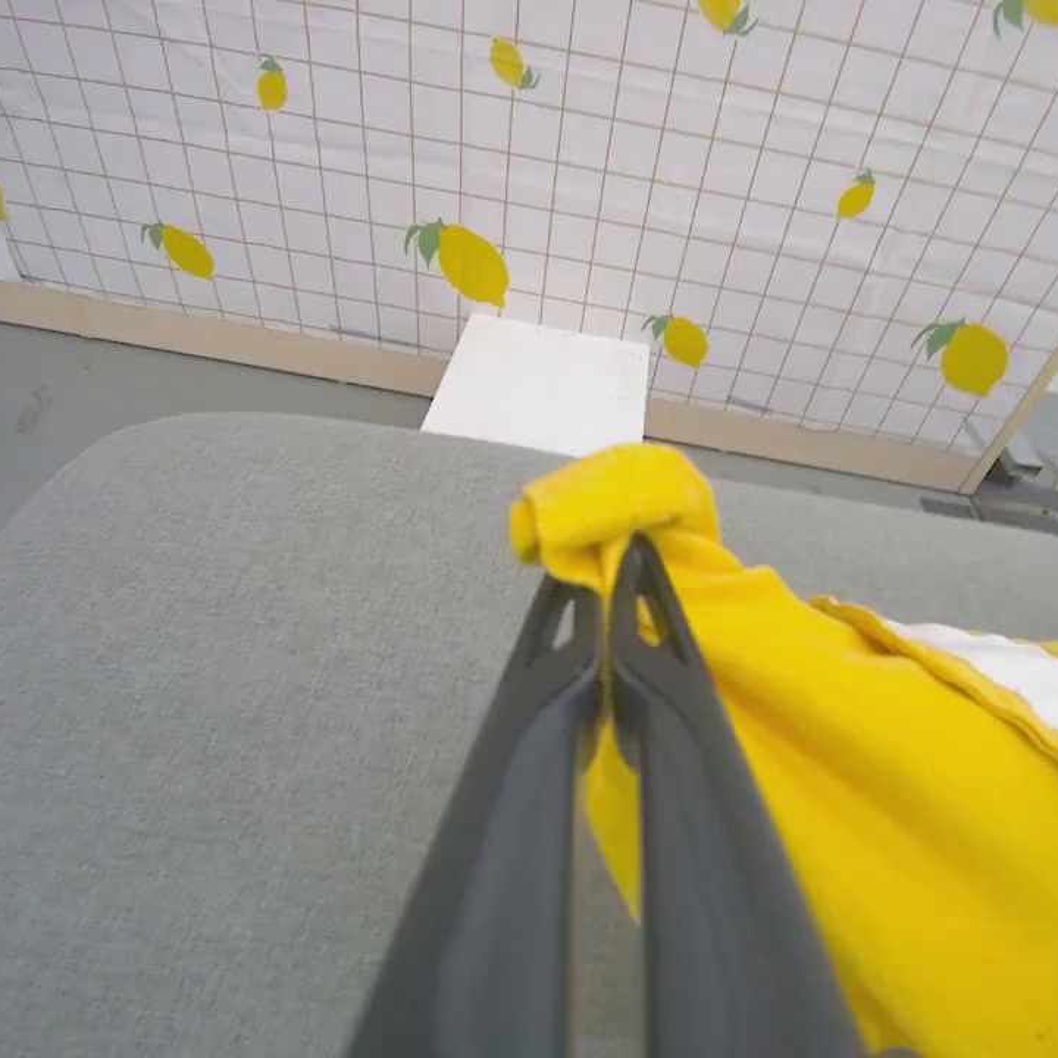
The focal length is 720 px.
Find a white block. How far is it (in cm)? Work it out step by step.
Position in the image: (545, 387)
Edge pixels: (446, 371), (644, 405)
Size in the image = sqrt((644 - 446)^2 + (405 - 371)^2) = 201 px
Actual size: about 22.3 cm
Distance = focal length * actual size / size in the image = 720 * 22.3 / 201 = 79.9 cm
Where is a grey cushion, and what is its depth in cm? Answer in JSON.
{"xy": [83, 854], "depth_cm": 23.0}
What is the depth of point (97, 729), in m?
0.261
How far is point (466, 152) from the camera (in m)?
0.747
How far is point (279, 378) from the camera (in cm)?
96.7
